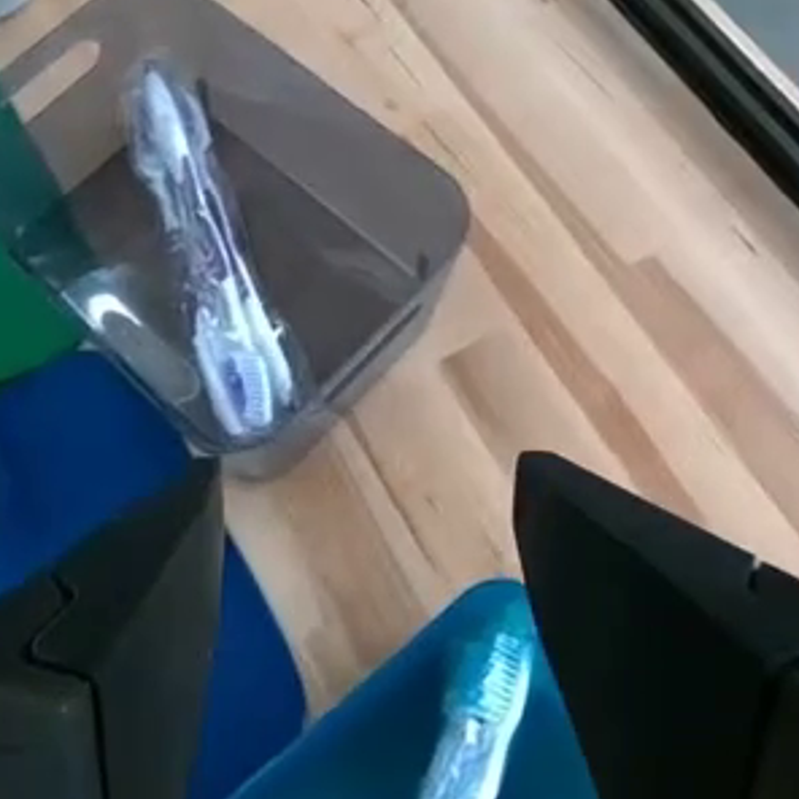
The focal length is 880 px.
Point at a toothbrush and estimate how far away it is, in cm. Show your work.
Location: (489, 676)
Edge pixels: (443, 704), (516, 723)
Span in the image = √((516 − 443)² + (723 − 704)²) = 75 px
Physical span ≈ 2.4 cm
Depth = focal length × physical span ÷ span in the image = 880 × 2.4 ÷ 75 = 28.2 cm
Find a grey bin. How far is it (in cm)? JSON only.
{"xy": [352, 203], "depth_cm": 41.0}
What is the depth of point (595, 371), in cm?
38.2
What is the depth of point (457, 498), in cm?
36.6
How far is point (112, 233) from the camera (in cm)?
42.6
